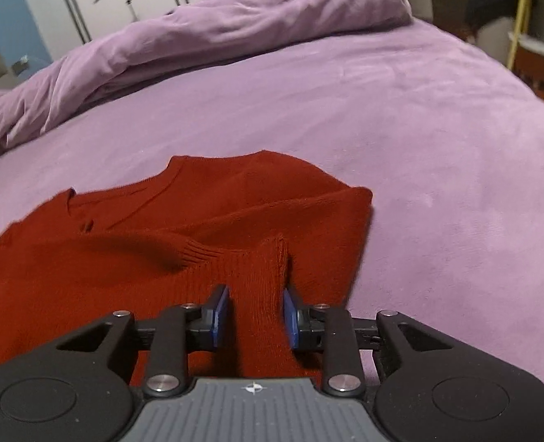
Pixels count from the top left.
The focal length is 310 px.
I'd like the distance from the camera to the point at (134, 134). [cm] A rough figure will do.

44 centimetres

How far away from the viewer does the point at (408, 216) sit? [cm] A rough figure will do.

19 centimetres

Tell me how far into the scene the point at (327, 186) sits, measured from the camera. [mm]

218 millimetres

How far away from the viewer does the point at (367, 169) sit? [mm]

239 millimetres

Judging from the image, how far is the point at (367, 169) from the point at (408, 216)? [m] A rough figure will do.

0.06 metres

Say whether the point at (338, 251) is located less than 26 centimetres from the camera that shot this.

yes

